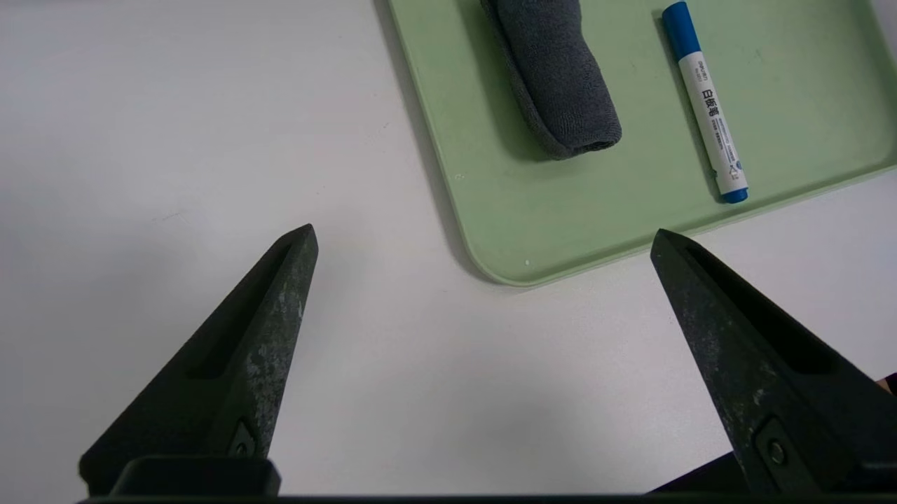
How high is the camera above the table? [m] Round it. The camera is at 0.26 metres.
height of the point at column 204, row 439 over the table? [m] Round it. It's 0.19 metres up.
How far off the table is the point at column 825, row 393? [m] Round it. It's 0.20 metres up.
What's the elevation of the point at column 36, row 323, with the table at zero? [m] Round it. Its height is 0.00 metres.
